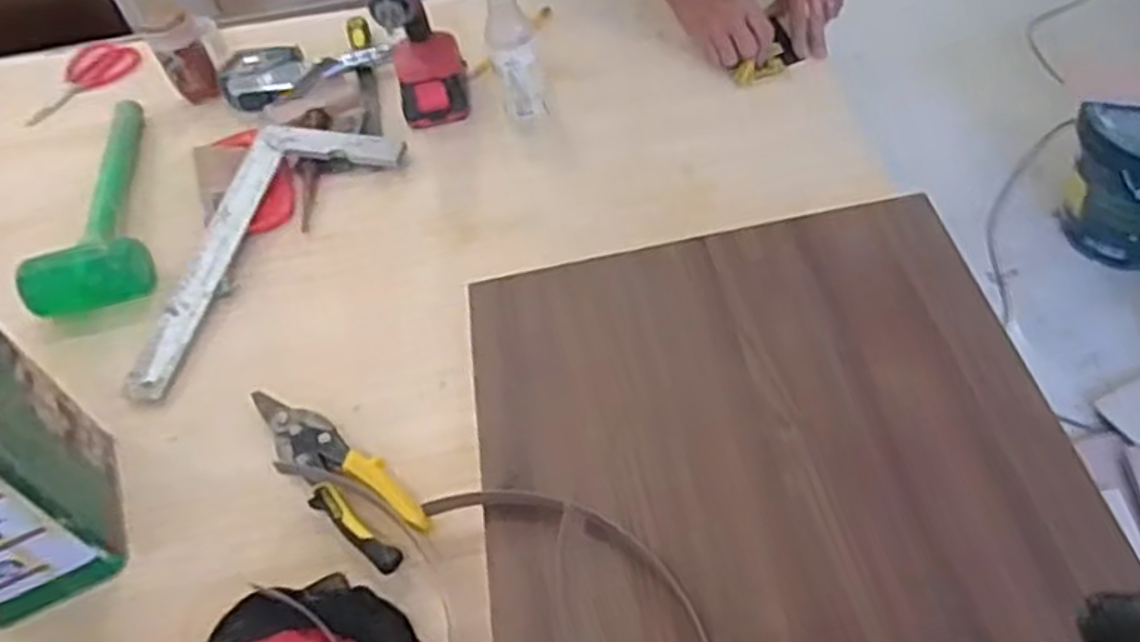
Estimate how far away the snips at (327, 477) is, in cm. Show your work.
Opposite edges: (251, 399), (400, 549)
Actual size ≈ 17.6 cm
Size in pixels = sqrt((400 - 251)^2 + (549 - 399)^2) = 211 px
Focal length ≈ 900 px
Depth = focal length * actual size / size in pixels = 900 * 17.6 / 211 = 75.1 cm
